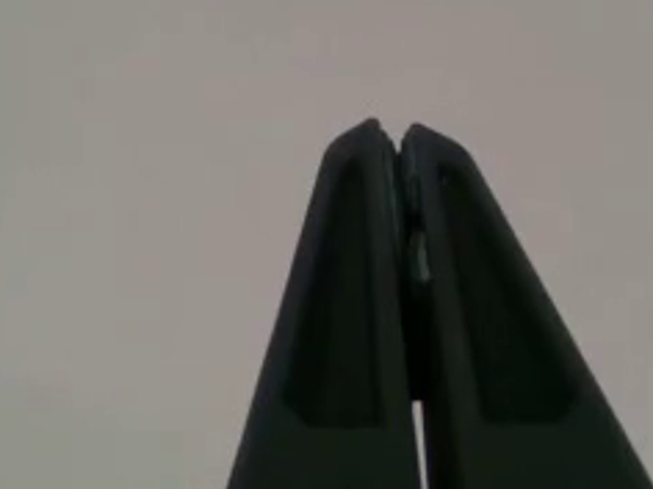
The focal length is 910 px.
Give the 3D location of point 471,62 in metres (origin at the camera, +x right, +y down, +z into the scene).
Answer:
(0.080, -0.101, 0.490)

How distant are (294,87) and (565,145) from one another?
0.143m

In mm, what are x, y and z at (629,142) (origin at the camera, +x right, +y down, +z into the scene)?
(151, -51, 446)

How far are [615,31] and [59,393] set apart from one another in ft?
1.175

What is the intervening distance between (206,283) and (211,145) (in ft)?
0.287

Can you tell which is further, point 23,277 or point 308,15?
point 308,15

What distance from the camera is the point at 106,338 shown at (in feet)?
1.217

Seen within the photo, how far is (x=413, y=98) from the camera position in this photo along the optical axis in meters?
0.470

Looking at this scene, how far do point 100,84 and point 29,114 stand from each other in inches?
1.61

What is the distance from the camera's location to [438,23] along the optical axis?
1.686 ft

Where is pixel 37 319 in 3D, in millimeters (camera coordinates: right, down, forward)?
(-120, 30, 378)

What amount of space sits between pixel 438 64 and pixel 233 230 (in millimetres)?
159

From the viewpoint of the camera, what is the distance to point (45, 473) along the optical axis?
333 millimetres

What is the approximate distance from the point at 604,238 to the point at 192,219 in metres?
0.186

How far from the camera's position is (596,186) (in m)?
0.425

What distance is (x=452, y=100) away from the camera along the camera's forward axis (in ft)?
1.534

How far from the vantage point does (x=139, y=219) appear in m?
0.415

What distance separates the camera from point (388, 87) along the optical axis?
475mm

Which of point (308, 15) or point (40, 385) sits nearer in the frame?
point (40, 385)

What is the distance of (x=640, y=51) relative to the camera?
0.497m
